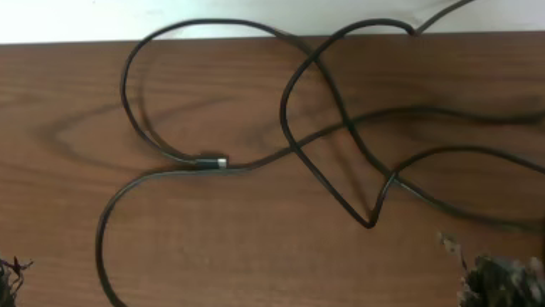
how far away is the point at (401, 67) from the point at (487, 68)
(in centimeters) Roughly is fine. Use a full sentence.
=> The segment joining the point at (487, 68) and the point at (401, 67) has a length of 7 cm.
Can you tell how far the point at (138, 40) is from the camera? (in centimeters) Roughly is fine. Use a full sentence.
=> In this image, the depth of the point at (138, 40) is roughly 46 cm.
distance the point at (289, 265) and the point at (466, 131)
(in centimeters) Roughly is fine. Use a full sentence.
=> The vector from the point at (289, 265) to the point at (466, 131) has a length of 19 cm.
Range to the point at (393, 144)? (in centimeters) Roughly is fine. Tell me briefly.
=> The point at (393, 144) is at a depth of 41 cm.
Depth reading at the point at (466, 131)? (in centimeters) Roughly is fine. Use a full sentence.
=> The camera sees the point at (466, 131) at a depth of 41 cm.
I need the actual distance from the point at (393, 144) to the point at (364, 14), not the on-screen one. (in centimeters) Roughly is fine. Use a full sentence.
=> Measured in 3D, the distance from the point at (393, 144) to the point at (364, 14) is 12 cm.
Depth estimate for the point at (487, 68), please. (in centimeters) Roughly is fine. Use a full sentence.
=> Relative to the camera, the point at (487, 68) sits at a depth of 43 cm.
